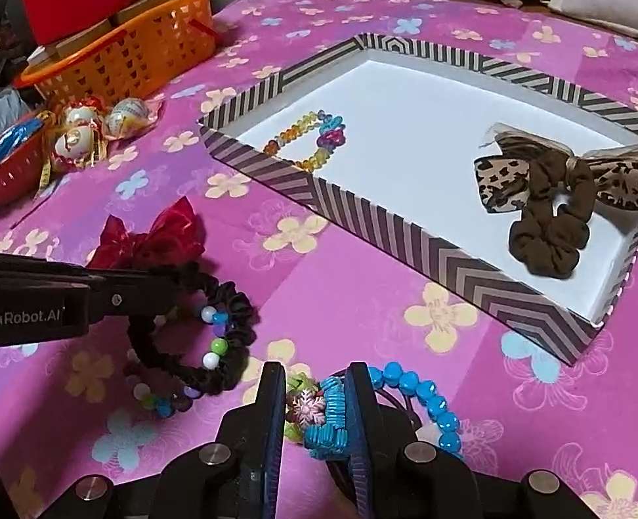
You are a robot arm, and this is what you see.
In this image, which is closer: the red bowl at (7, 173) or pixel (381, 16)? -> red bowl at (7, 173)
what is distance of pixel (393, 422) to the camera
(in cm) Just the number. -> 8.9
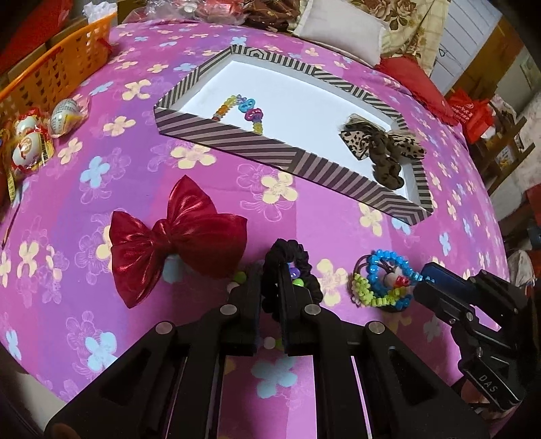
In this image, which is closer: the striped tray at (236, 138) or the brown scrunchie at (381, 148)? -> striped tray
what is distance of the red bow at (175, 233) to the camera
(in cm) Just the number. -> 13.4
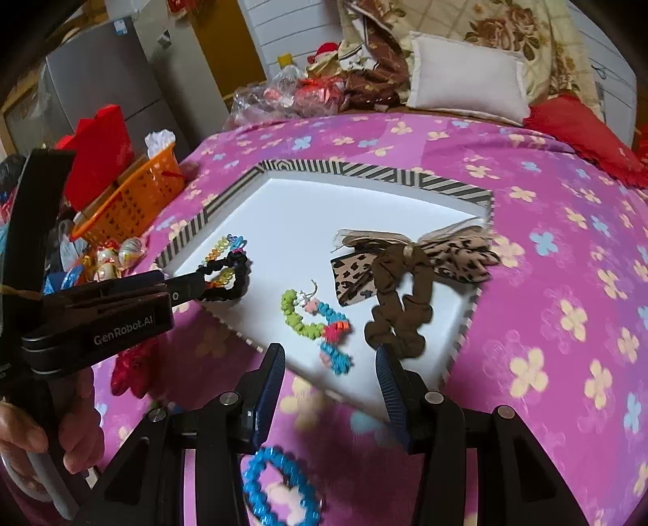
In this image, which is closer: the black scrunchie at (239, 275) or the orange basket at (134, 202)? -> black scrunchie
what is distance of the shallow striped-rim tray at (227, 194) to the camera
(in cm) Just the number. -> 32.1
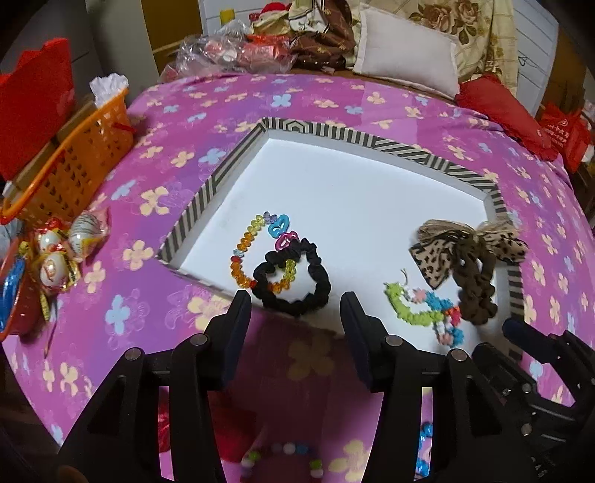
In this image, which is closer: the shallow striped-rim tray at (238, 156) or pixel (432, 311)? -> pixel (432, 311)
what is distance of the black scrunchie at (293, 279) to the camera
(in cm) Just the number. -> 18.8
